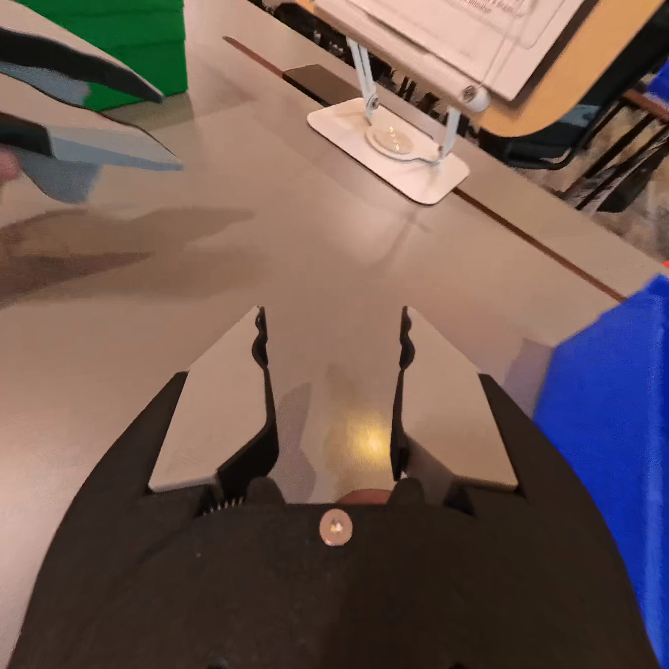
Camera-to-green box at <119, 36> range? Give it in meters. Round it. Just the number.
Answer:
0.28
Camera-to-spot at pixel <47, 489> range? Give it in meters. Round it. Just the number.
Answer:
0.15
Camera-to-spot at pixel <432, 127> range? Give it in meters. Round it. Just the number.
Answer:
0.49
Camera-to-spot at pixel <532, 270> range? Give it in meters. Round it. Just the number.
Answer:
0.36
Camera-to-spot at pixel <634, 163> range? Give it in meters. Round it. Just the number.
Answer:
1.21
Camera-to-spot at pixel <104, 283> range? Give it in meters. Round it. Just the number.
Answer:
0.22
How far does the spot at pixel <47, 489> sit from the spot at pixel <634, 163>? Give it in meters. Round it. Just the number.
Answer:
1.97
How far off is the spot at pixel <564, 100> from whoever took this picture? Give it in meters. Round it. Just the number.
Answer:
0.23
